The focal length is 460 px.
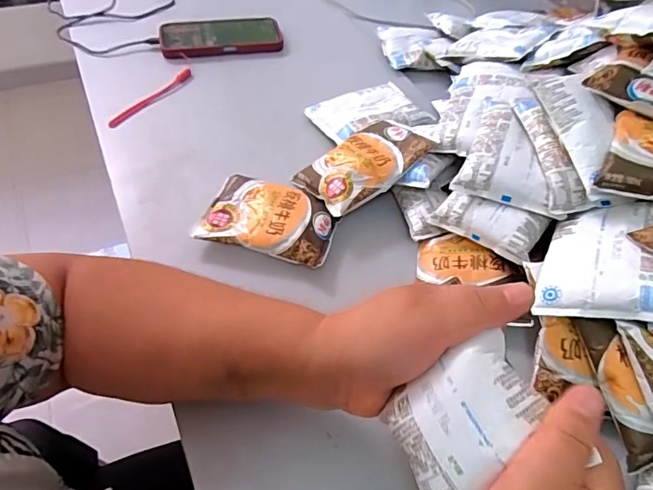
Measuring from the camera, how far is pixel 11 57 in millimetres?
1896

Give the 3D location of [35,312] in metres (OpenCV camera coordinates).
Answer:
(-0.176, 0.041, 0.290)

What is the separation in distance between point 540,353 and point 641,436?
0.278 ft

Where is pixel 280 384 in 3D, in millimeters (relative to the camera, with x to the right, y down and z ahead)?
(-29, 87, 287)

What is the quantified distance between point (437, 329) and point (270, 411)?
161mm

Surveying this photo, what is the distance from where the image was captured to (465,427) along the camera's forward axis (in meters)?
0.23

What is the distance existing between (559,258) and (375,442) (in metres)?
0.20

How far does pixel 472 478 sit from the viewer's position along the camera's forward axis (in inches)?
8.81

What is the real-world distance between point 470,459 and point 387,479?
4.16 inches

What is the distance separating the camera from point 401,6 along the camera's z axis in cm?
86.9

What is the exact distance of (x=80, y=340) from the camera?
0.30m

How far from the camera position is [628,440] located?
0.30 meters

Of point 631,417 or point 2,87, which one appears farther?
point 2,87

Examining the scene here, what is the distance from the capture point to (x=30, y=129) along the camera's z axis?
177.7cm

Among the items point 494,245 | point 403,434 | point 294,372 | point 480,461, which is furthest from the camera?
point 494,245

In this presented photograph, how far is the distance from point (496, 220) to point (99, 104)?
1.555 ft

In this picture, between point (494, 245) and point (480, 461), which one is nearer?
point (480, 461)

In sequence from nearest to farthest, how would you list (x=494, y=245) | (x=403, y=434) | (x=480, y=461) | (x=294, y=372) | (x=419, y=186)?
(x=480, y=461) < (x=403, y=434) < (x=294, y=372) < (x=494, y=245) < (x=419, y=186)

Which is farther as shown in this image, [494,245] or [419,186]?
[419,186]

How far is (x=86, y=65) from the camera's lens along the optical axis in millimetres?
652

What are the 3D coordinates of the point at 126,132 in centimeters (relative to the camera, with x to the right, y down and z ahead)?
(-23.3, -13.1, 56.3)

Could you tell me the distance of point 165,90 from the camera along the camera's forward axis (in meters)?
0.61

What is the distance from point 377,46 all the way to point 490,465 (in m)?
0.63
